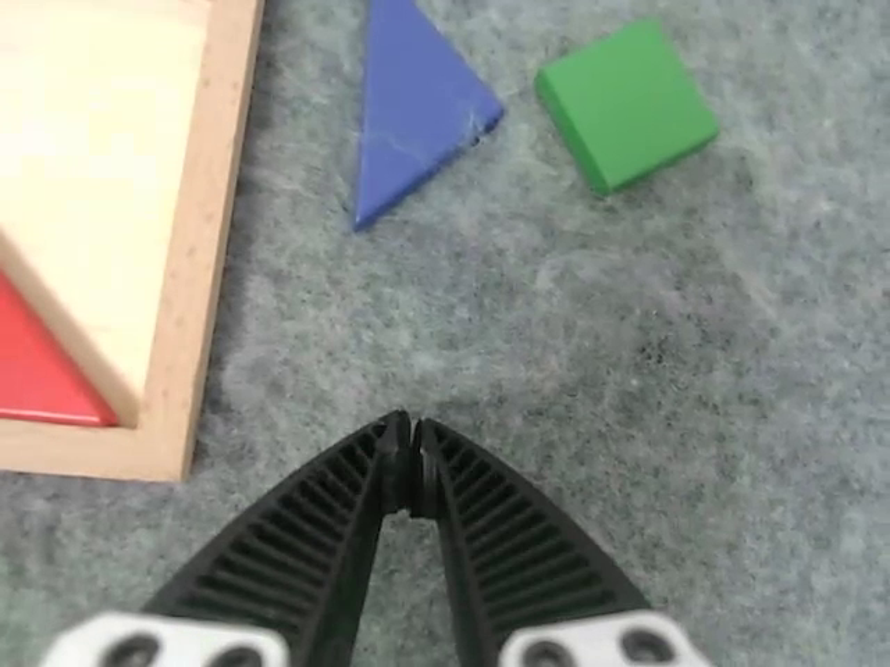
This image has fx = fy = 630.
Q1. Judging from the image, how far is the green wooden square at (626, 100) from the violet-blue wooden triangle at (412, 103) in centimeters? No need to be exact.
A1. approximately 6 centimeters

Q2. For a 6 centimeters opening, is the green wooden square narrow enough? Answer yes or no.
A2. yes

